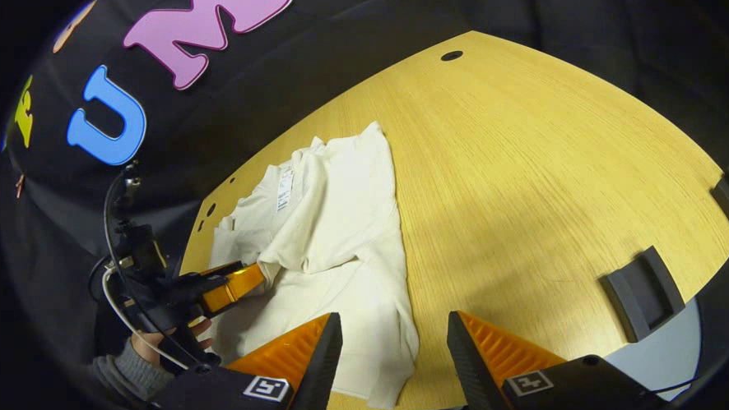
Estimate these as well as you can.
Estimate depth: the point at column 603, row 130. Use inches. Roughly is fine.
around 8 in

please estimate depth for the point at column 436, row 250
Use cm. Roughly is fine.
around 26 cm

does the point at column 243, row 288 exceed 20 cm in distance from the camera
yep

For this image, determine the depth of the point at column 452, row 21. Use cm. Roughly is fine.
around 53 cm

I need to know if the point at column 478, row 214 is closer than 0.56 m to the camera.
yep

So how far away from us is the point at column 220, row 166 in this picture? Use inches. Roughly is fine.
around 30 in

